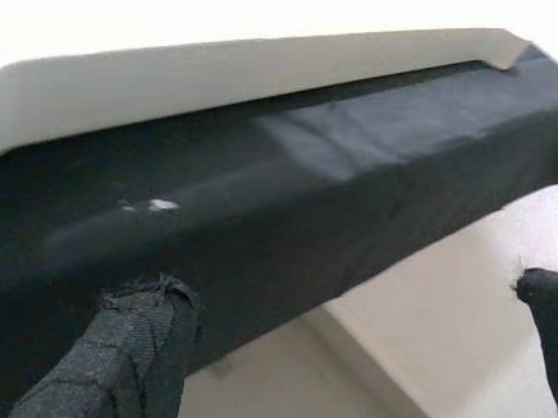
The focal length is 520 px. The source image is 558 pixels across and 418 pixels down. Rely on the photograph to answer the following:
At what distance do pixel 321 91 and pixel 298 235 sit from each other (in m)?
0.098

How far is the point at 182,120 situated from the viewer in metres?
0.229

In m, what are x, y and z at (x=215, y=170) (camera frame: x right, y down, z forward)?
(-0.025, -0.015, 0.214)

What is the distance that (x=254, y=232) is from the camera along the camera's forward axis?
212 mm

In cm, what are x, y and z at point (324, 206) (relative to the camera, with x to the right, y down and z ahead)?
(2.1, -0.1, 23.7)

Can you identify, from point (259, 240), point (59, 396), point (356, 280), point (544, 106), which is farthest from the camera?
point (544, 106)

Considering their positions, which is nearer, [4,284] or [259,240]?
[4,284]

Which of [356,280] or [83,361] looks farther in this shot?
[356,280]

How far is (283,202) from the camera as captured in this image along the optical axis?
0.217 m

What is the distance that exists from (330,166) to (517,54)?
32.5 cm

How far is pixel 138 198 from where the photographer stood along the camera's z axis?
19.0 cm

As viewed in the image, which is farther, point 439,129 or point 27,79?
point 439,129

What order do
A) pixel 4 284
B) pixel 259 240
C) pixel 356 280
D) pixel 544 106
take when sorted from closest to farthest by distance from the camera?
pixel 4 284
pixel 259 240
pixel 356 280
pixel 544 106

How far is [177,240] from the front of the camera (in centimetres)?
18.8

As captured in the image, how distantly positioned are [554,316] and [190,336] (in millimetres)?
65

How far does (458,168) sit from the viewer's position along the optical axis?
33.6 centimetres

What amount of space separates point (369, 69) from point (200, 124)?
132mm

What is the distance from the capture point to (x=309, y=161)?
0.789ft

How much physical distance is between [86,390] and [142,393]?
0.41 inches

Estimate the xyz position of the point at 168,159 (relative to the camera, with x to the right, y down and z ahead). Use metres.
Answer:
(-0.043, -0.019, 0.209)

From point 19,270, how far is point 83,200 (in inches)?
1.31

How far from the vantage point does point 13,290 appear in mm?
153

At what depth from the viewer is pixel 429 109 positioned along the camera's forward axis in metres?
0.334
